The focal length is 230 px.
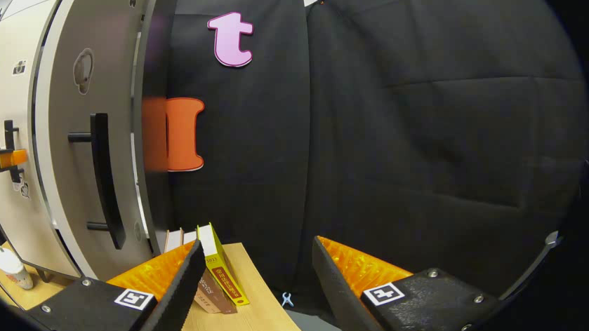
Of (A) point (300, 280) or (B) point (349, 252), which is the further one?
(A) point (300, 280)

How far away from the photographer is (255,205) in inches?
19.82

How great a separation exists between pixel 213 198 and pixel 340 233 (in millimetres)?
300

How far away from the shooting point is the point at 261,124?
0.47 m

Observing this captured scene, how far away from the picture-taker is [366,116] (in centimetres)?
41.6

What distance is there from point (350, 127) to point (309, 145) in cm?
12.4

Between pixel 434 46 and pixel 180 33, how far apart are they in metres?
0.47

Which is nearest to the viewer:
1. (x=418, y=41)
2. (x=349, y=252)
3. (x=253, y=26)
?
(x=349, y=252)

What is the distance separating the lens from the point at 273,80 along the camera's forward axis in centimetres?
45.7

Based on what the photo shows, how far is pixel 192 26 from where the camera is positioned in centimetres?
33.9

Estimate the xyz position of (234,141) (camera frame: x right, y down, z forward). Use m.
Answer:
(-0.122, -0.056, 0.447)

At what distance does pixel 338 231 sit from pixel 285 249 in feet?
0.54

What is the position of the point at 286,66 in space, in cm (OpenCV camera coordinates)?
(-1.2, -25.1, 46.5)

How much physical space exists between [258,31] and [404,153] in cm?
41.5

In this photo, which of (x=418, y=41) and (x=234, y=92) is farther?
(x=234, y=92)

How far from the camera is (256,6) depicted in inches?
15.55

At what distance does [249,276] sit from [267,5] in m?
0.67

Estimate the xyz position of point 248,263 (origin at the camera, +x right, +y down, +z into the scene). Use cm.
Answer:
(-8.2, 22.2, 40.1)

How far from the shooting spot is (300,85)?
491 mm

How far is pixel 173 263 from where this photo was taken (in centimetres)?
10.0

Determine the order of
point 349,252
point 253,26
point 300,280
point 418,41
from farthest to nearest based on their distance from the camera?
point 300,280 > point 253,26 > point 418,41 > point 349,252

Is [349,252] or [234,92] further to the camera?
[234,92]

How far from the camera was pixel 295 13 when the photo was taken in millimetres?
446
